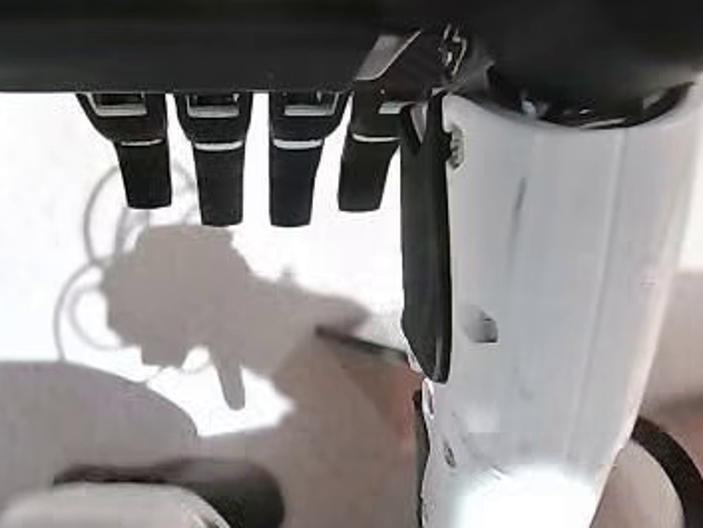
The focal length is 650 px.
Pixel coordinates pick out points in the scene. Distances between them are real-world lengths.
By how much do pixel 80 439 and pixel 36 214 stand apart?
0.619ft

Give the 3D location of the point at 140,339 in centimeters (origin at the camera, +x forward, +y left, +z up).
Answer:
(51.6, 17.5, -6.3)

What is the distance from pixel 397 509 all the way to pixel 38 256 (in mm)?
364

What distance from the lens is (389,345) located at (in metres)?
0.571

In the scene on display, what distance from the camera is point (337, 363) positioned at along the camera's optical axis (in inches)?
21.96

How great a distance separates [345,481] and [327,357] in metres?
0.102

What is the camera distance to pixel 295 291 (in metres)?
0.559

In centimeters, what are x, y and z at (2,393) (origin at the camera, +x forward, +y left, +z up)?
(48.1, 27.6, -10.3)

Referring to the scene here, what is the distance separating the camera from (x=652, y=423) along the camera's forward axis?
219mm

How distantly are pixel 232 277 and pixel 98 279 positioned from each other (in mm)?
112

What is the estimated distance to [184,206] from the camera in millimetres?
545

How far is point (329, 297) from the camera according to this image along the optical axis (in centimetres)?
56.6

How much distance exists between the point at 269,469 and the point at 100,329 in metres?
0.180

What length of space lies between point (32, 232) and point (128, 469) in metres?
0.209

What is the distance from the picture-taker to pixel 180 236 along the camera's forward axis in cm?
54.0

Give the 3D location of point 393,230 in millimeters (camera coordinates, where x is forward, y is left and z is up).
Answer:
(594, -36, 30)

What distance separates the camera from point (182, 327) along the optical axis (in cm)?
52.7

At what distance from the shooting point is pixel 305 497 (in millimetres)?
529
